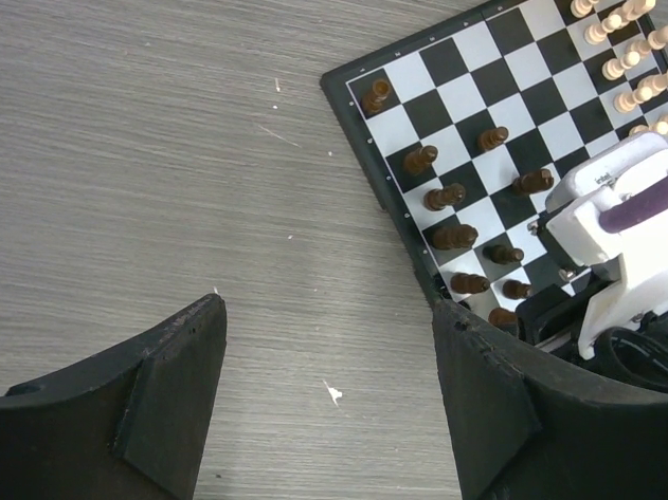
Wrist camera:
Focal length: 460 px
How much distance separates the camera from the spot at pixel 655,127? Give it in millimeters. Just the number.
358
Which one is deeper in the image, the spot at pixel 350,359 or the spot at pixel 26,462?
spot at pixel 350,359
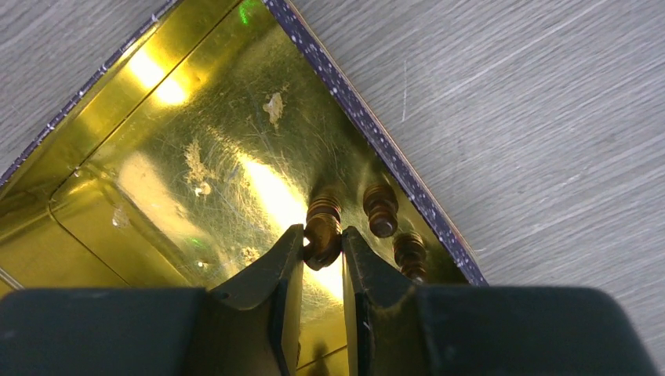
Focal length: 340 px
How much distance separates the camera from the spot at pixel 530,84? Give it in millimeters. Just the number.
155
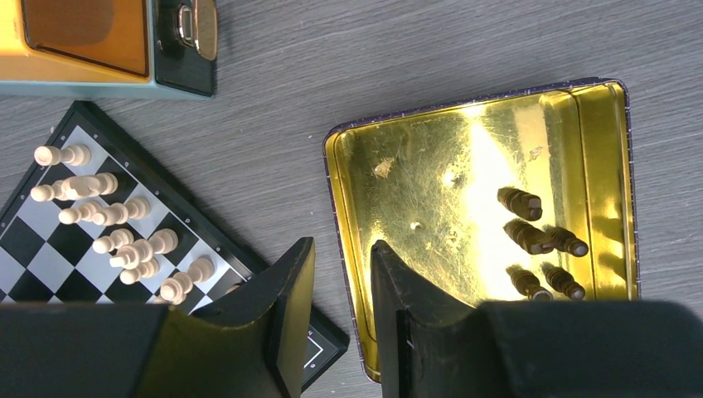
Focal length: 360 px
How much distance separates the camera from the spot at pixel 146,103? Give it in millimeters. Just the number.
278
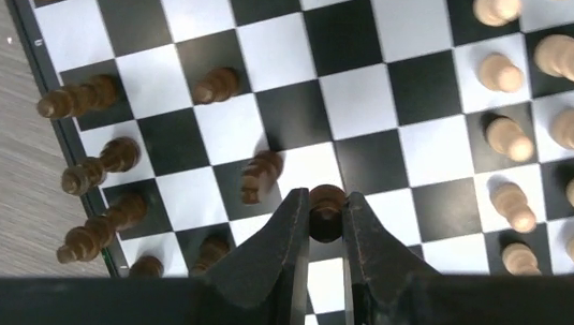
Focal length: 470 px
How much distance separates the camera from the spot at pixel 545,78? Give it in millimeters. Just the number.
200
